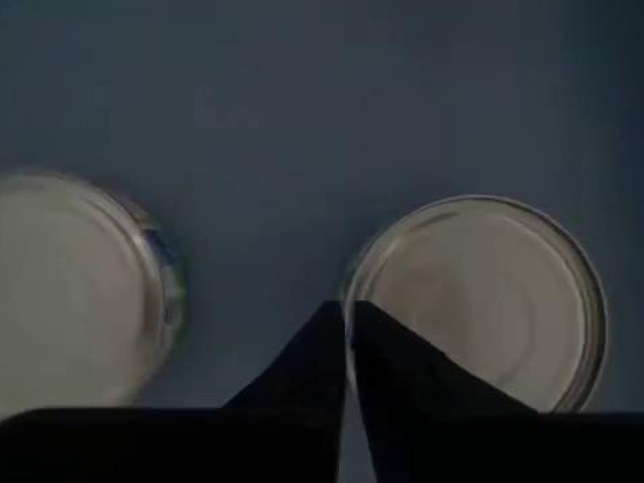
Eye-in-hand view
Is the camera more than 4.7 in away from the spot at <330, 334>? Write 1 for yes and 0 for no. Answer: 0
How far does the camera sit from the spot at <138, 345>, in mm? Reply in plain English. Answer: The distance between the lens and the spot at <138, 345> is 129 mm.
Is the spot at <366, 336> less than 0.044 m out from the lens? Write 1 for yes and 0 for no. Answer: 0
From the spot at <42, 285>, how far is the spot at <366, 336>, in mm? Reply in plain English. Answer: The segment joining the spot at <42, 285> and the spot at <366, 336> has a length of 103 mm.
